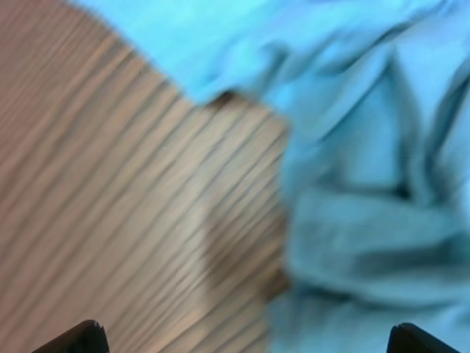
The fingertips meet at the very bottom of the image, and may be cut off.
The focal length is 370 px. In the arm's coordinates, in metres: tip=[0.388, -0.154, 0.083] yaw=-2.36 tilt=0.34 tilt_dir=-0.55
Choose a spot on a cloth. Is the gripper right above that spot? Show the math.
Cloth: pixel (441, 101)
Spot straight below the gripper: (261, 258)
Offset right in the picture ≈ 0.075 m
Offset up in the picture ≈ 0.072 m
Picture right, in the arm's axes = (cos(yaw), sin(yaw)) = (cos(-2.36), sin(-2.36)) = (-0.710, -0.704)
Picture up, in the arm's axes = (-sin(yaw), cos(yaw)) = (0.704, -0.710)
Move = offset right × picture right + offset up × picture up = 0.075 × (-0.710, -0.704) + 0.072 × (0.704, -0.710) = (-0.003, -0.104) m
Goal = tip + move = (0.388, -0.154) + (-0.003, -0.104) = (0.385, -0.258) m
Distance to move = √((-0.003)² + (-0.104)²) = 0.104 m
Lined up (within 0.02 m)? 0.104 ≥ 0.02, so no
